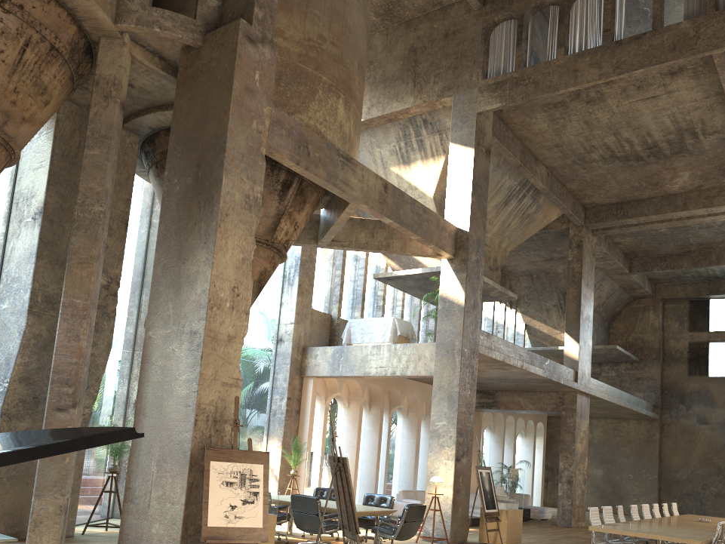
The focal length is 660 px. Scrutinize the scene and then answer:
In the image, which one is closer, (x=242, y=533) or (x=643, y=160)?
(x=242, y=533)

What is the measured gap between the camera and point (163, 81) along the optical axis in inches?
379

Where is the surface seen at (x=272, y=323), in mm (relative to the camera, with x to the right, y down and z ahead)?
(-7773, 4443, 57400)

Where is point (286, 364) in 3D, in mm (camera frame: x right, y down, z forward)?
(-1828, 2198, 15759)

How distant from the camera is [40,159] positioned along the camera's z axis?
1000 cm

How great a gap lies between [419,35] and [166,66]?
27.0ft

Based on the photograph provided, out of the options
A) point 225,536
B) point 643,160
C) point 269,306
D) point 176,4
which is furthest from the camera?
point 269,306

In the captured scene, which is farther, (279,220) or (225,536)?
(279,220)

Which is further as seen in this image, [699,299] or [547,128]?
[699,299]

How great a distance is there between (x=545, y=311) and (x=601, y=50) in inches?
564

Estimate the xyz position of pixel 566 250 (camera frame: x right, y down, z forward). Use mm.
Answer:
(6797, -686, 22387)

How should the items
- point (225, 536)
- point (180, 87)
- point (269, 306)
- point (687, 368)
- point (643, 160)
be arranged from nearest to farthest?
point (225, 536) < point (180, 87) < point (643, 160) < point (687, 368) < point (269, 306)

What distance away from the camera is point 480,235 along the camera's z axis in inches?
553

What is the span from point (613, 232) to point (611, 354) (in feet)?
23.3

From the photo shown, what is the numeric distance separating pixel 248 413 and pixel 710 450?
135 ft

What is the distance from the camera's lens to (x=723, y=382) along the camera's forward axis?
81.7ft

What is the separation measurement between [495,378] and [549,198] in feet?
16.8

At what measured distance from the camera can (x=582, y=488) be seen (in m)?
18.5

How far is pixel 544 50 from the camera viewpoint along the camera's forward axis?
61.7ft

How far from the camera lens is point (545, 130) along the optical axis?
16.0 m

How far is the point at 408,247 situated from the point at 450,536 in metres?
5.76

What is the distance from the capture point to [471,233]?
13752mm

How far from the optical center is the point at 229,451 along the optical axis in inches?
267
